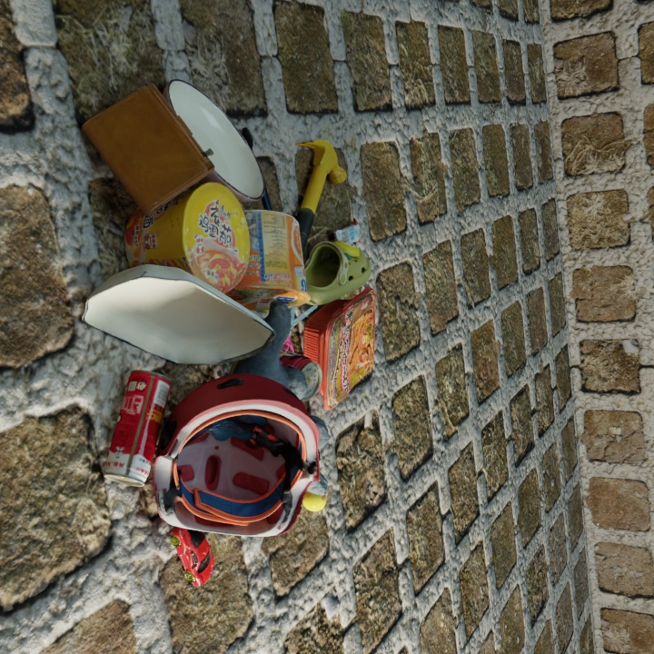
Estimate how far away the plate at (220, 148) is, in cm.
110.8
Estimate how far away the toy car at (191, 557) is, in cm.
111.6
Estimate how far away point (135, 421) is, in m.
0.982
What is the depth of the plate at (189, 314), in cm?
100.9
